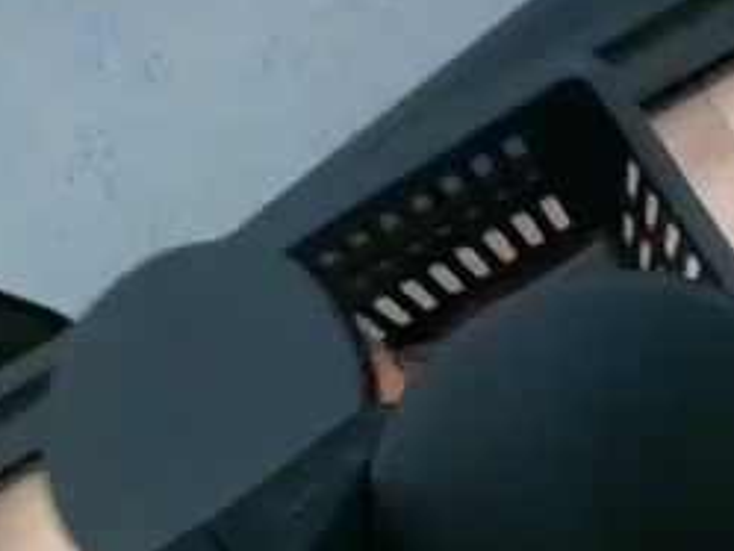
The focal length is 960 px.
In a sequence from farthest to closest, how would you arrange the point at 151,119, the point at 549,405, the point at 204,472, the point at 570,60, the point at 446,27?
the point at 151,119
the point at 446,27
the point at 570,60
the point at 204,472
the point at 549,405

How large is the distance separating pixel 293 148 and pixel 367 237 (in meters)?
1.090

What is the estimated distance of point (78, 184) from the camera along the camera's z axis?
137.8 centimetres

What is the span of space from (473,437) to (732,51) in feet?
0.492

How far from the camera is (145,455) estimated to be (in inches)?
5.03

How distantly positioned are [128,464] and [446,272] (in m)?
0.085

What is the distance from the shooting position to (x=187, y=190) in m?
1.306

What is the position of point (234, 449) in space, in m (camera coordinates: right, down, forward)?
(-0.016, 0.022, 0.122)

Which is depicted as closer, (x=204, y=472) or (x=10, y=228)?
(x=204, y=472)

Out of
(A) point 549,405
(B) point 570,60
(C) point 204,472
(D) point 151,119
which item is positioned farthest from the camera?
(D) point 151,119

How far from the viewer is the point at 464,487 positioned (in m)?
0.082

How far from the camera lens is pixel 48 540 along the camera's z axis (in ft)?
0.813

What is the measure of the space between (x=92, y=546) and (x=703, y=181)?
0.474ft

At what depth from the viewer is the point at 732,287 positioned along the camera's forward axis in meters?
0.146

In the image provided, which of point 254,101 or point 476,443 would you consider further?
point 254,101

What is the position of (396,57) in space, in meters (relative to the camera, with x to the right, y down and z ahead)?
(0.041, -0.279, 1.227)

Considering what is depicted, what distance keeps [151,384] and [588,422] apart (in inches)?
2.68

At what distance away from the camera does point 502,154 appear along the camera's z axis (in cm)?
17.5

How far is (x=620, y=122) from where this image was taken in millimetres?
160

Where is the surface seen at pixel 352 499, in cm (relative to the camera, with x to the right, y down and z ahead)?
(-0.1, 1.9, 8.2)

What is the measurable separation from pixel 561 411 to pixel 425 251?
108 mm

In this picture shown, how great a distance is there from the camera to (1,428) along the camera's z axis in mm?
241

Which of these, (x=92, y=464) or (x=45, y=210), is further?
(x=45, y=210)
